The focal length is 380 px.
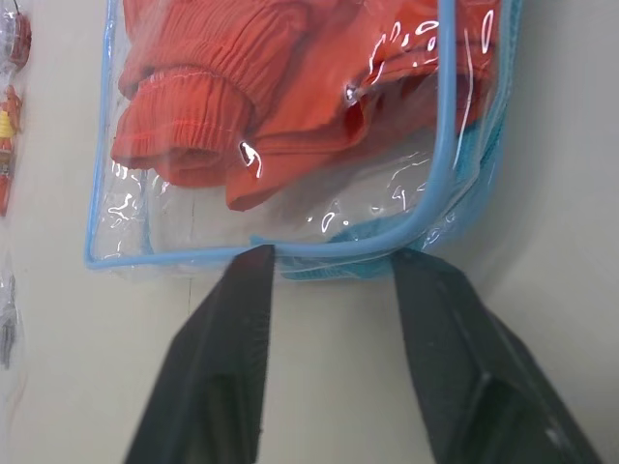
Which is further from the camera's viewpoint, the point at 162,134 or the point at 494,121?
the point at 162,134

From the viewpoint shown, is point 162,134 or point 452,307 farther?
point 162,134

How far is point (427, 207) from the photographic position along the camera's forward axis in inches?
3.38

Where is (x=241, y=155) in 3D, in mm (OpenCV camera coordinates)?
(-23, -26, 126)

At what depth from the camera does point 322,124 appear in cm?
10.8

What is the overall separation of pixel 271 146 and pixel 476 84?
62 mm

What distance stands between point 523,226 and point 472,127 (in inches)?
1.26

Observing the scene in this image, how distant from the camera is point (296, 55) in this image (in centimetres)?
11.0

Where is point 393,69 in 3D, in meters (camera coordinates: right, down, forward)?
(0.020, -0.039, 0.089)

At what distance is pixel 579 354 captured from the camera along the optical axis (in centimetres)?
9.1

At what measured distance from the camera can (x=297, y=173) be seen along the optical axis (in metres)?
0.12

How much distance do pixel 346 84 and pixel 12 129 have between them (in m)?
0.48

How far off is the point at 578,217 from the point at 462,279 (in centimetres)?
3.9

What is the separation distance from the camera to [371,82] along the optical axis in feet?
0.31

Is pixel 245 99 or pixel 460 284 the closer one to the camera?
pixel 460 284

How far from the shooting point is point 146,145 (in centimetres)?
13.4

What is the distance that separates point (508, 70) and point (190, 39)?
9.2 cm

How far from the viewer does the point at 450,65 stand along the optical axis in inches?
3.05

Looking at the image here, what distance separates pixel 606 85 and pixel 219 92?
0.10 m

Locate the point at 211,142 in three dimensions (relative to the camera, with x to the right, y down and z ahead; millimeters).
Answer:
(-32, -29, 122)

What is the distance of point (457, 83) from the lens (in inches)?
3.16
